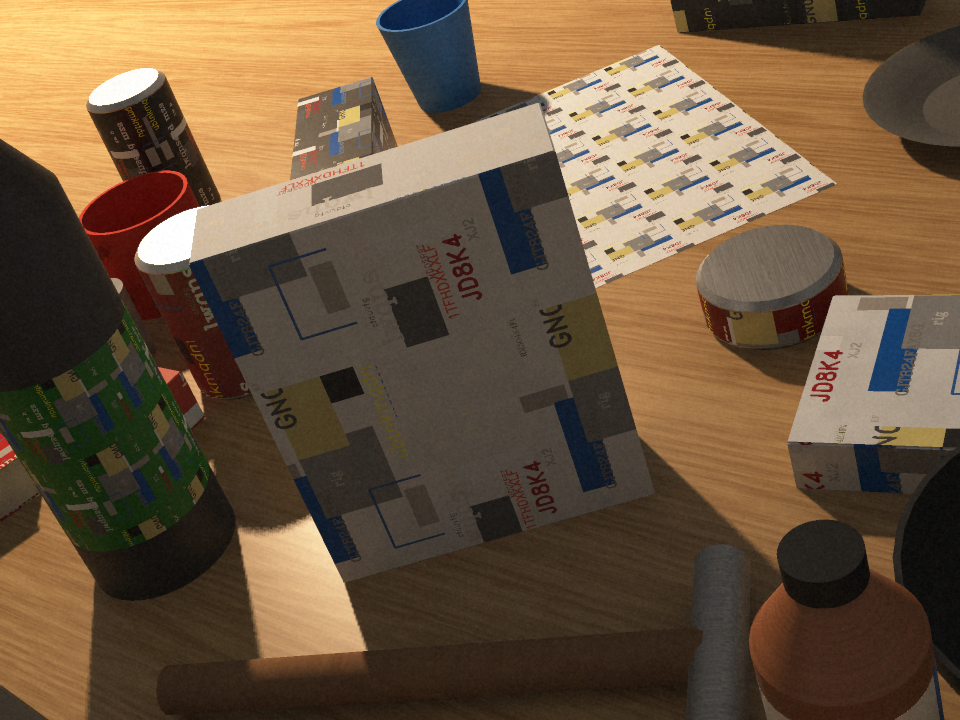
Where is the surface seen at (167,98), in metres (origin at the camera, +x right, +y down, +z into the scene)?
(-0.244, -0.204, 1.103)

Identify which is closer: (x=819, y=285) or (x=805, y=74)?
(x=819, y=285)

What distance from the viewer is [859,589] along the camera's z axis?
48.2 centimetres

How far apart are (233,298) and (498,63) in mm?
642

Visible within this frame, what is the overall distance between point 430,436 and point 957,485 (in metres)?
0.252

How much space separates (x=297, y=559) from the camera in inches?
31.00

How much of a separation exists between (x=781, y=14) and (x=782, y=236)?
1.188 ft

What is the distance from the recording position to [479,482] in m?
0.730

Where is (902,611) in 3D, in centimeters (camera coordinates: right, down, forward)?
(14.8, 8.8, 49.6)

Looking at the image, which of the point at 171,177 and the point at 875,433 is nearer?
the point at 875,433

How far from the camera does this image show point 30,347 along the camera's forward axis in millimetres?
697

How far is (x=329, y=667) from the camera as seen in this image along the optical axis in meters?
0.678

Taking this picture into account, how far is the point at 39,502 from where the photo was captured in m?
0.904

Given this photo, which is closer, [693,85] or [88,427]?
[88,427]

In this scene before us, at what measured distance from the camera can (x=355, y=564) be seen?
75.3cm

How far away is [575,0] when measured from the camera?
1300 millimetres

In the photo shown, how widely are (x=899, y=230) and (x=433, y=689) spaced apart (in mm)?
421
